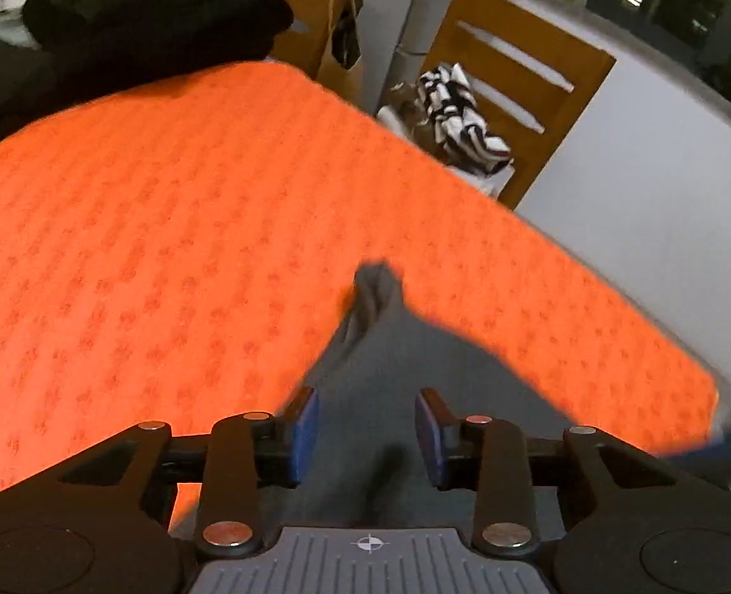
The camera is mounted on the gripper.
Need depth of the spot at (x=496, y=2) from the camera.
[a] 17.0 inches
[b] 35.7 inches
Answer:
b
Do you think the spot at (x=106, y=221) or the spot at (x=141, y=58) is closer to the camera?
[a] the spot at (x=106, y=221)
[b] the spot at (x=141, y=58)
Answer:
a
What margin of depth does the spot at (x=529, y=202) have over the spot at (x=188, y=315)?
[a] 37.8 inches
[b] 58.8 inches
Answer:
b
